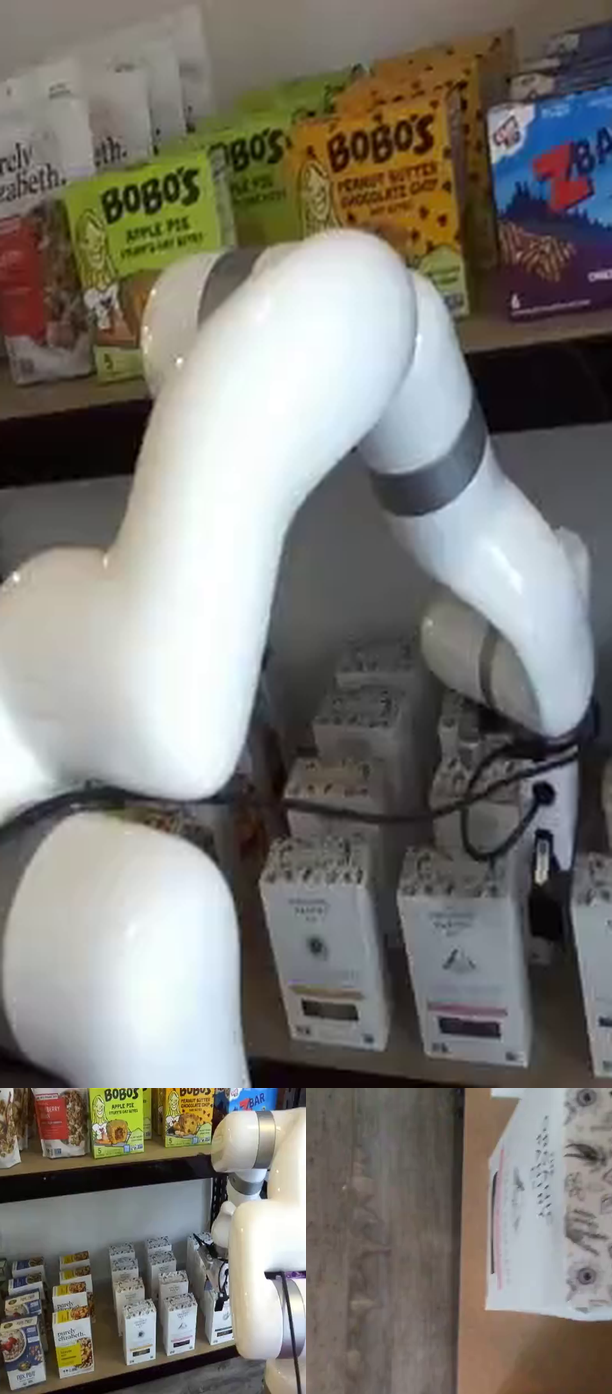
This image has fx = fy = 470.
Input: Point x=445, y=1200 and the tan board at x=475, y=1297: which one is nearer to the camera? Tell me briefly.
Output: The tan board at x=475, y=1297 is closer.
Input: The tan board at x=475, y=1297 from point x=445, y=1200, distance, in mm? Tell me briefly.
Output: It comes to 118 millimeters.
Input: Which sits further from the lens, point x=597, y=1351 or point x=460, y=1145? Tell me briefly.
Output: That would be point x=460, y=1145.
